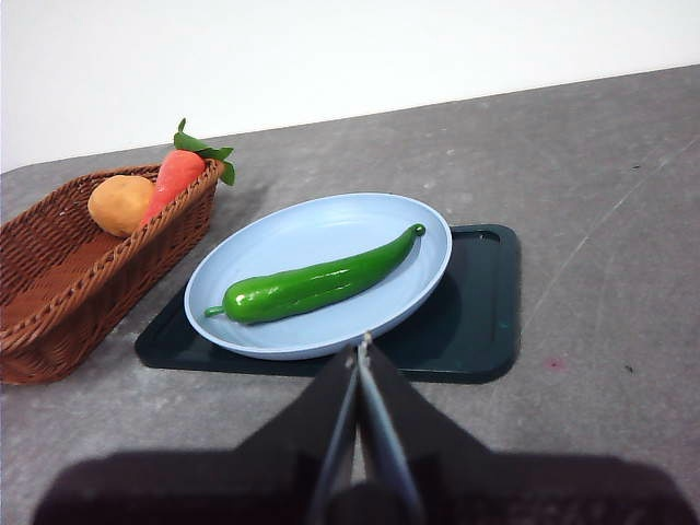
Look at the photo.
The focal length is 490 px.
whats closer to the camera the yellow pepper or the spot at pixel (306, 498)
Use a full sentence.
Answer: The camera can't see the yellow pepper from here.
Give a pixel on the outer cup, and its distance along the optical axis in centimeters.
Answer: I can't tell, because I don't see any outer cup.
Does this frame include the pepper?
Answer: yes
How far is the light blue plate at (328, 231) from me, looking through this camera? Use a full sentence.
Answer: The range from the camera to the light blue plate at (328, 231) is 43.6cm.
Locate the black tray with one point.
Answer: (480, 317)
